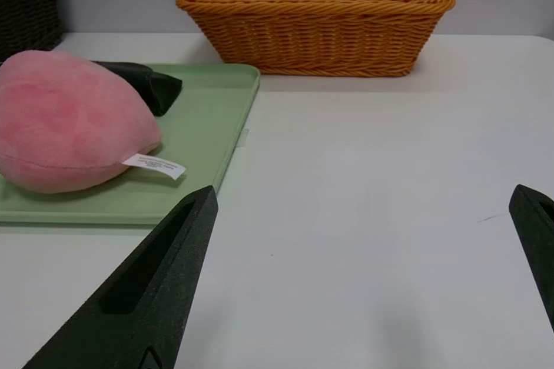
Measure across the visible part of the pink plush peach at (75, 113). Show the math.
Real size ≈ 10.0 cm
Opposite edges: (48, 193), (93, 62)
Apparent size = sqrt((93 - 48)^2 + (193 - 62)^2) = 139 px
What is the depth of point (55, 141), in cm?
23.9
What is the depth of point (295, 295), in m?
0.219
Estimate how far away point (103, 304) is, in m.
0.075
